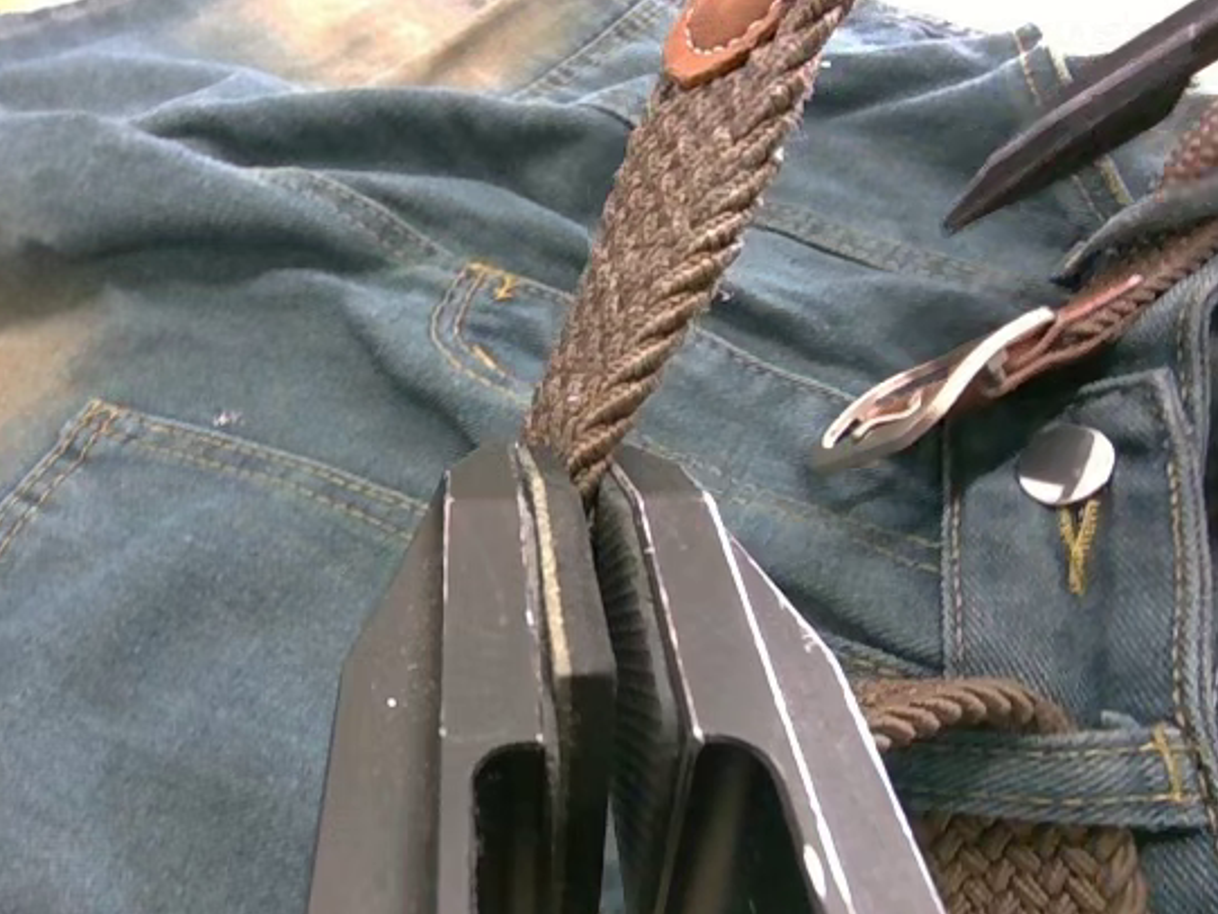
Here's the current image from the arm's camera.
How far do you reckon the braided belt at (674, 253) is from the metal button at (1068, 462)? 0.129 m
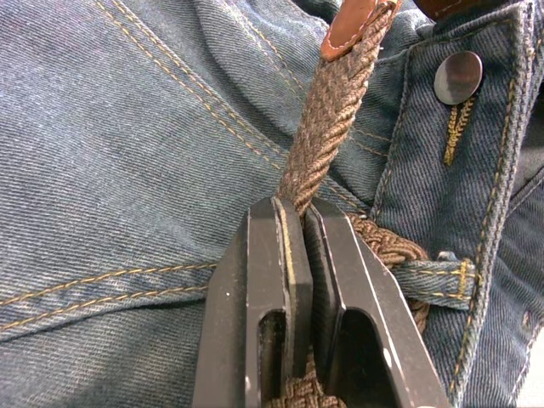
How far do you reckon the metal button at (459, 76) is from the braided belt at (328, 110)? 0.055 m
